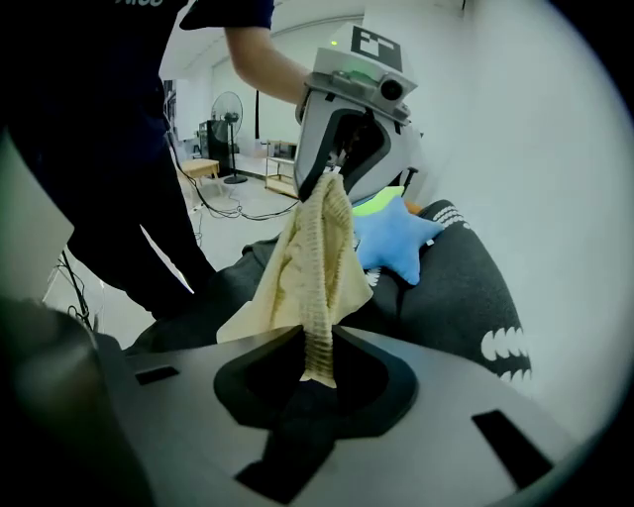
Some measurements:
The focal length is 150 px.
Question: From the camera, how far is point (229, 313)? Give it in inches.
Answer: Estimated at 12.6 inches.

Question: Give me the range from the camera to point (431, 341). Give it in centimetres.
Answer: Close to 21.7 centimetres.

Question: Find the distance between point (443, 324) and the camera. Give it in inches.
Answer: Estimated at 8.6 inches.

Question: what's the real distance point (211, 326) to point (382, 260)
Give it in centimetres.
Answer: I get 52.2 centimetres.

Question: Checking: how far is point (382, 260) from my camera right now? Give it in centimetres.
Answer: 47.7 centimetres.

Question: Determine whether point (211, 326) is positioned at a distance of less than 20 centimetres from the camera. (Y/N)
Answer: N

